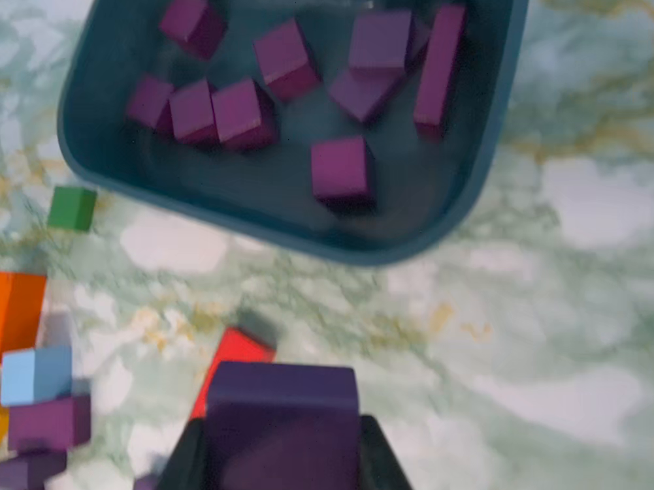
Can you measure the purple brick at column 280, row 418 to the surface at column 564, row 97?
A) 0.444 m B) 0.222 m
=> B)
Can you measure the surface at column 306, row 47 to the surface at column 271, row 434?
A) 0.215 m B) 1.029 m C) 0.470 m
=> A)
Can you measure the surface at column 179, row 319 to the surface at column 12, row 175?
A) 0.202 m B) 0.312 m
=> A)
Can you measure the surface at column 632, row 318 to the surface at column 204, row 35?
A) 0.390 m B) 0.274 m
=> B)
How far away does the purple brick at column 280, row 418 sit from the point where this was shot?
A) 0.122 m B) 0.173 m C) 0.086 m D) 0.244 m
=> C)
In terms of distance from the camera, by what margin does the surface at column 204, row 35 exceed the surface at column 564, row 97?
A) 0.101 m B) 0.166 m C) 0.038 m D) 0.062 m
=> C)
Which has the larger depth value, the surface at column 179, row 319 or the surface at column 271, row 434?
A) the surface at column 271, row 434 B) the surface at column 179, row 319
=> B)
